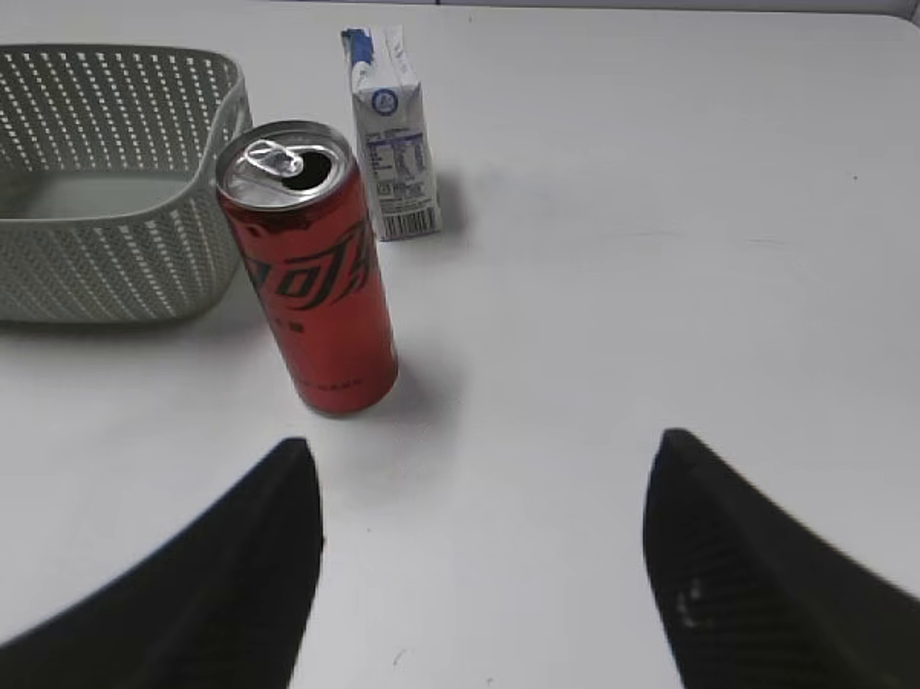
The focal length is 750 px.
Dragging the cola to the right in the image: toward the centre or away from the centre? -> toward the centre
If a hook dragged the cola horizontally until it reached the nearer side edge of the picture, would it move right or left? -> left
